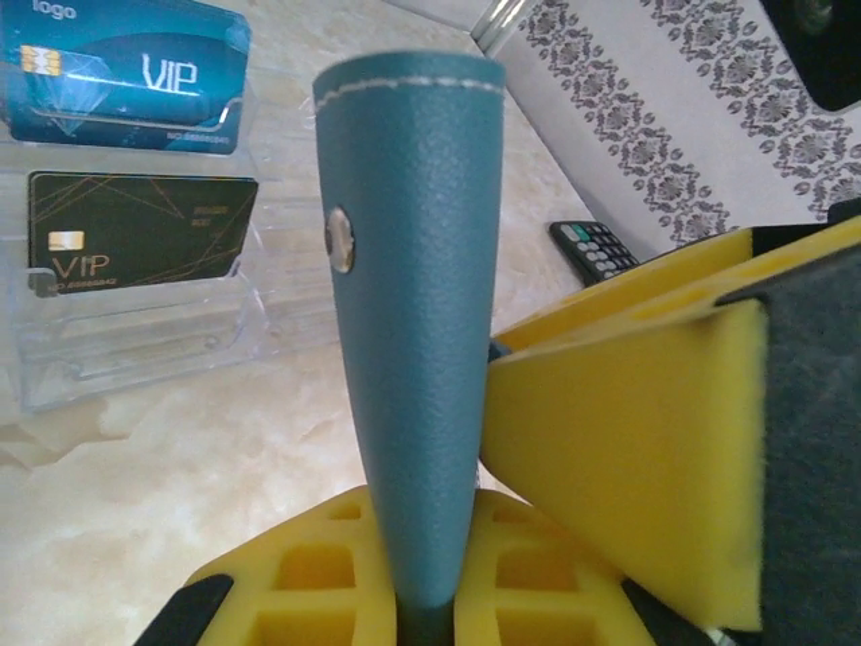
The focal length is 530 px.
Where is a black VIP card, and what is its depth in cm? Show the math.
Location: (140, 228)
Edges: (27, 234), (245, 234)
Size in the image = 245 - 27 = 218 px
True size ≈ 8.5 cm
Distance from the camera = focal length × true size / size in the image = 530 × 8.5 / 218 = 20.7 cm
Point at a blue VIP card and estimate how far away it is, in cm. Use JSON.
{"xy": [129, 67], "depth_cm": 19.7}
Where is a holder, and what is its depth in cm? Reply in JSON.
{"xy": [412, 269], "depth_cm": 5.0}
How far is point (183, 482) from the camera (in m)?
0.225
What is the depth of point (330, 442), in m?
0.276
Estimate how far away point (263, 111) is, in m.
0.385
